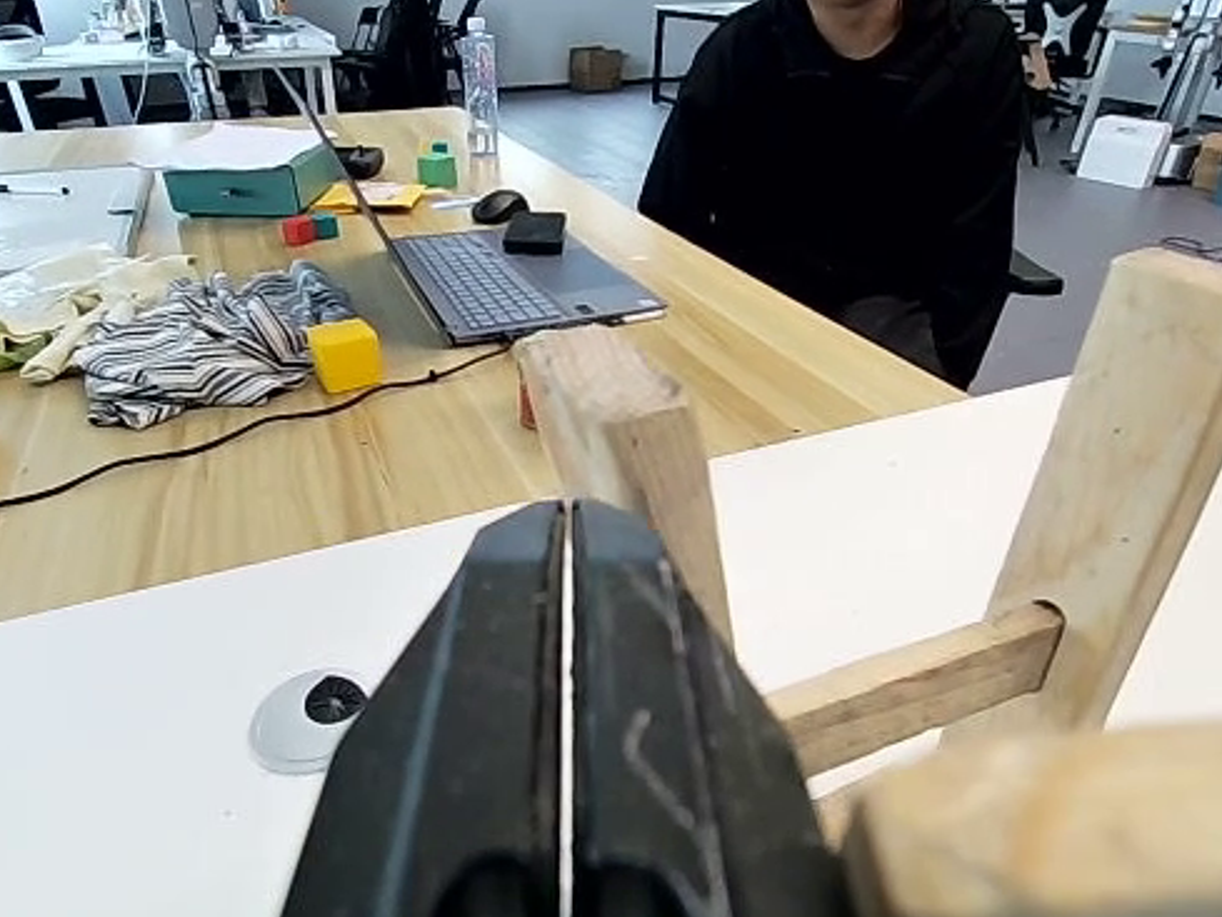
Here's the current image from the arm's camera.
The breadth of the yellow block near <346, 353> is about 5.3 centimetres.
